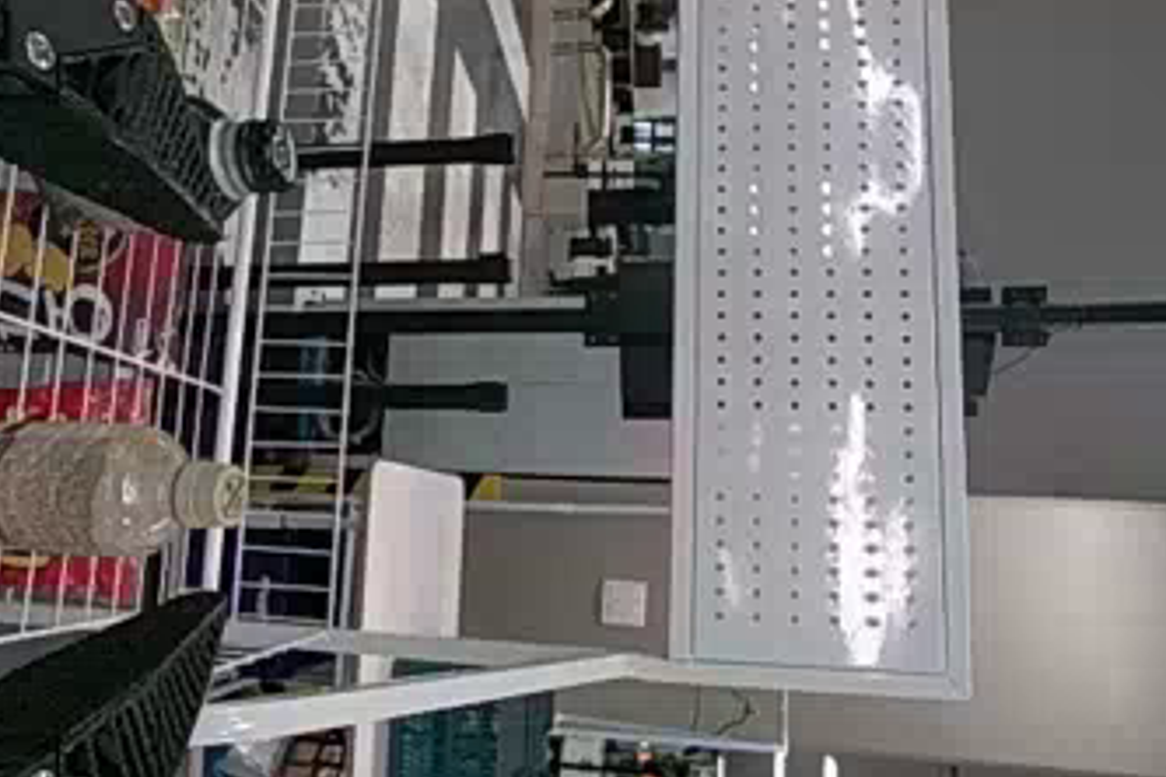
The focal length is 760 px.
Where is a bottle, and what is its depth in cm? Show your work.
Pixel: (68, 488)
Endpoints: (99, 425), (99, 554)
Span in pixels = 554 - 425 = 129 px
Actual span ≈ 5.6 cm
Distance from the camera = focal length × actual span / span in pixels = 760 × 5.6 / 129 = 33.0 cm
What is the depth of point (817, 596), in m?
0.493
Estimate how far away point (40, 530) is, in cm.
32.3
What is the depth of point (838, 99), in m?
0.555
